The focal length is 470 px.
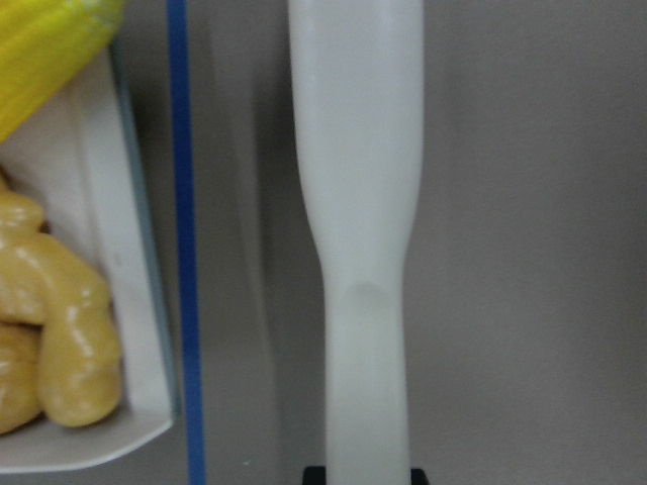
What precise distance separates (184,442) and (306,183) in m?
0.20

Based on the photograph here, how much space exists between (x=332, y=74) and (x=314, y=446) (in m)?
0.20

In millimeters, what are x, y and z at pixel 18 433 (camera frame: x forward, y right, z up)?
(241, -158, -100)

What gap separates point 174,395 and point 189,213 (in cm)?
10.2

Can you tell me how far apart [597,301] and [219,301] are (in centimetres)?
19.7

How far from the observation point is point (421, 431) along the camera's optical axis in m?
0.25

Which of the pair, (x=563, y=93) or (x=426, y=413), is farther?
(x=426, y=413)

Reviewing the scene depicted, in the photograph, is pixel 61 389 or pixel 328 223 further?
pixel 61 389

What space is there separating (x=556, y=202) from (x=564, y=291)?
4.6cm

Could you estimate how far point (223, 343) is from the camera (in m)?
0.26

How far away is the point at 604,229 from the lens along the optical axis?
0.768 ft

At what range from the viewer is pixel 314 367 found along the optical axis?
0.25 m

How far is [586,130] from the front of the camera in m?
0.23

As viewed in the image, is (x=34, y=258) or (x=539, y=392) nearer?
(x=34, y=258)

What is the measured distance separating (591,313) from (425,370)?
0.09 meters

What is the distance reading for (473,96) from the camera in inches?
9.10

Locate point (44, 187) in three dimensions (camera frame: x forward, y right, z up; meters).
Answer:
(0.247, -0.148, 0.028)

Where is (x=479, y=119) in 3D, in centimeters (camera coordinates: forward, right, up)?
(23.2, 7.7, 6.0)

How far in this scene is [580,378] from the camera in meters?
0.24

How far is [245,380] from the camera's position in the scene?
25.7 centimetres

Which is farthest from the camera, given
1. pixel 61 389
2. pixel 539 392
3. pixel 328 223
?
pixel 539 392

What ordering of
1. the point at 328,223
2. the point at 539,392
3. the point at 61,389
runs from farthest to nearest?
the point at 539,392 > the point at 61,389 > the point at 328,223

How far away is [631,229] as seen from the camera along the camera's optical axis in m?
0.23
